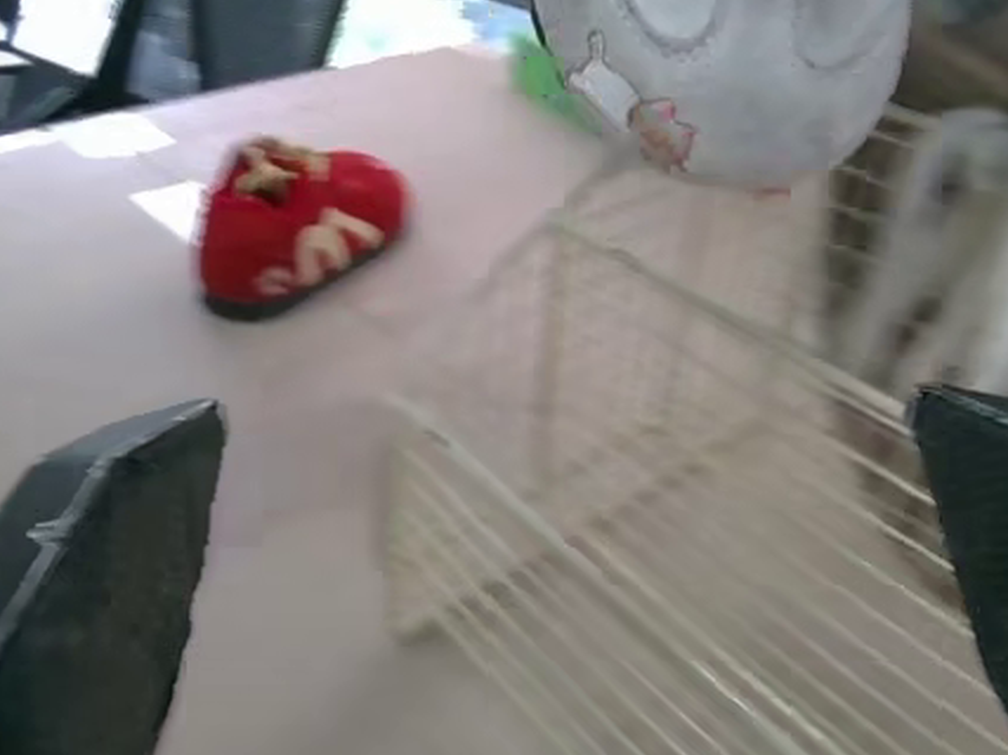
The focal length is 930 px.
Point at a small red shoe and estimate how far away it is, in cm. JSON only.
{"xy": [296, 215], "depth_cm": 44.5}
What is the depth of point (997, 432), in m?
0.083
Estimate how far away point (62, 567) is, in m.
0.065
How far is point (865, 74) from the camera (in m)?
0.164
